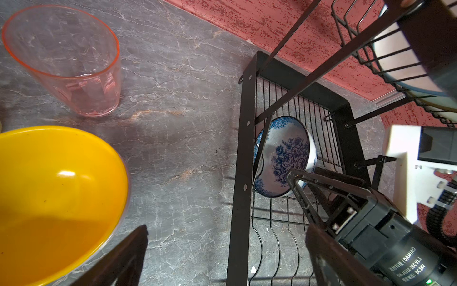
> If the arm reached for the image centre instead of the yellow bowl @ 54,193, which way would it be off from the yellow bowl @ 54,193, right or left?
Right
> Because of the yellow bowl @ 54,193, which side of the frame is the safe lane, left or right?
Right
